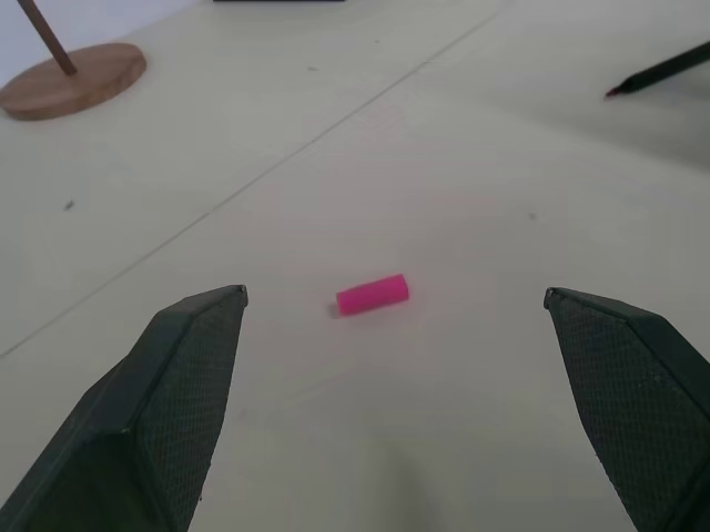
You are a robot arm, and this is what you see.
End to end, the cap at pixel <373, 293> spans about 31 millimeters.
For the cap at pixel <373, 293>, the width is 12 millimeters.
The cap at pixel <373, 293> lies at roughly 189 millimeters from the camera.
